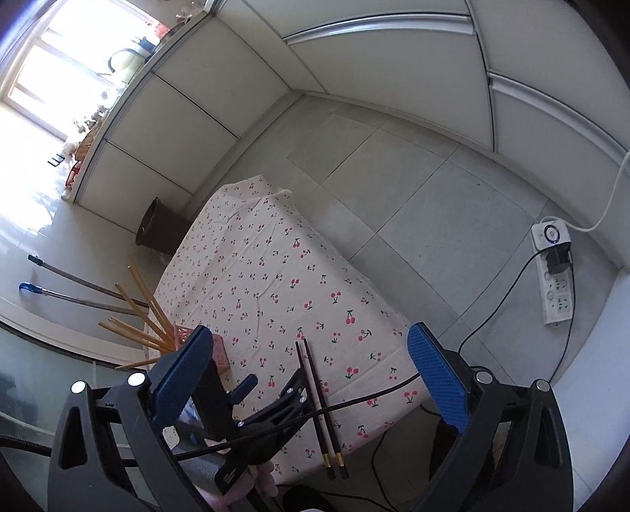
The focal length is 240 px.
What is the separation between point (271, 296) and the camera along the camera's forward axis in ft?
1.227

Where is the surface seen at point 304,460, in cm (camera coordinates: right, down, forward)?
(-0.9, 26.3, 24.0)

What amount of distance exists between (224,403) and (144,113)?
50.13 inches

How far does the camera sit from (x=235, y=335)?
39.0cm

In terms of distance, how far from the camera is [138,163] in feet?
3.089

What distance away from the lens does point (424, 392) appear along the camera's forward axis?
206mm

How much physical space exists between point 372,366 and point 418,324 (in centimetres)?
17.2

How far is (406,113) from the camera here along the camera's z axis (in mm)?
572

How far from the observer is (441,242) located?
0.500 metres

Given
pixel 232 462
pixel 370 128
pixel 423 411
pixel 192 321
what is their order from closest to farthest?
1. pixel 232 462
2. pixel 423 411
3. pixel 192 321
4. pixel 370 128

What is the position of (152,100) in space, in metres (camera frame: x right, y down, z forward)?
(-0.754, -0.762, 0.782)

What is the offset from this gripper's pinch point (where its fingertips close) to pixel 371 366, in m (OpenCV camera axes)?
(0.067, 0.083, 0.119)

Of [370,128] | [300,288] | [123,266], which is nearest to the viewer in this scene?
[300,288]

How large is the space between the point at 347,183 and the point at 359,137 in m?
0.213

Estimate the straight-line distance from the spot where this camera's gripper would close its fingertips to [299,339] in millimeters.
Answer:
201

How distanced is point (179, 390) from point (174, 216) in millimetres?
1203

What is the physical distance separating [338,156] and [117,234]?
1.214 metres

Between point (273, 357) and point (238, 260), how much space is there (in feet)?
0.685

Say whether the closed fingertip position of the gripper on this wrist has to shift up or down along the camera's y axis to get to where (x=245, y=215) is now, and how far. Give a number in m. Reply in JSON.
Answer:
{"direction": "up", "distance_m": 0.133}

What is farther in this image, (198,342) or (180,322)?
(180,322)

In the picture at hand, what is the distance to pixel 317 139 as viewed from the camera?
2.974 feet

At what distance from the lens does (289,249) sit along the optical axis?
0.387 meters

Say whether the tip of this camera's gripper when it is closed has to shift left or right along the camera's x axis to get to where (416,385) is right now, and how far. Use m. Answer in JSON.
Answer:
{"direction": "right", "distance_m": 0.110}

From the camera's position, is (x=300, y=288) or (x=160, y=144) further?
(x=160, y=144)

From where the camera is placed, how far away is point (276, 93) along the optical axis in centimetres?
107.5

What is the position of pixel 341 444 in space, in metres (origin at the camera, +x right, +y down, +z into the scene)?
(0.036, 0.220, 0.227)

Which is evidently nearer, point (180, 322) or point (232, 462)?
point (232, 462)
